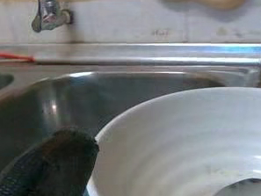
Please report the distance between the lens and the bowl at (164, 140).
Maybe 230 millimeters.
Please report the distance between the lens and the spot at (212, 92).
Maybe 246 millimeters.
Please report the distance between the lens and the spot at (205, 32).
Maybe 586 millimeters.
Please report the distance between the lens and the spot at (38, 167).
Maybe 74 millimeters.
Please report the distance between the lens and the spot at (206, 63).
Maybe 556 millimeters.
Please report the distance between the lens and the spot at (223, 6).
Maybe 543 millimeters.
